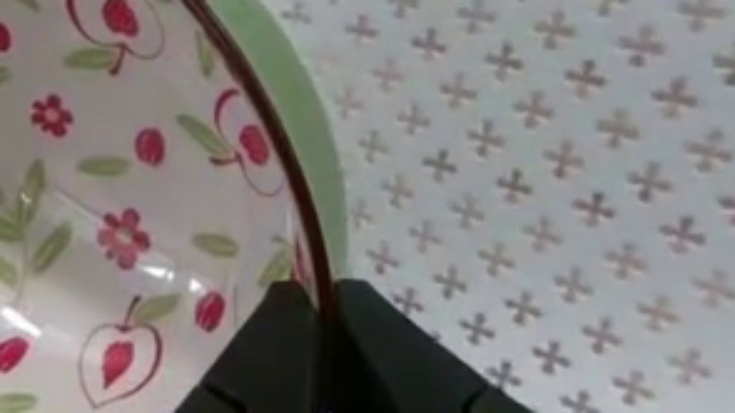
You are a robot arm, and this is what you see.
How far apart are the point at <531, 43> and the point at <444, 225> in real space, point to point? Tell me briefly.
Answer: About 4.2 cm, straight-line.
If I'm looking through this camera, how far away is the point at <407, 396>? Tell me briefly.
Answer: Looks like 7.3 cm.
From the camera, how far is the point at <342, 376>? Answer in a sentence.
Answer: The point at <342, 376> sits about 8.9 cm away.
Estimate depth: the point at <531, 43>. Answer in a sentence.
Answer: It's about 16.7 cm away.
For this photo, is the point at <379, 384> or the point at <11, 192> closer to the camera? Tell me briefly.
Answer: Going with the point at <379, 384>.
The point at <46, 53>: more than 30 cm from the lens or not?
Answer: nope
What's the range from the camera to the point at <444, 225>? Answer in a sentence.
Answer: I'd estimate 18.0 cm.
Not the pixel distance, the real one: how far is the point at <11, 192> from the point at <342, 376>? Answer in a sentence.
Answer: The distance is about 10.4 cm.
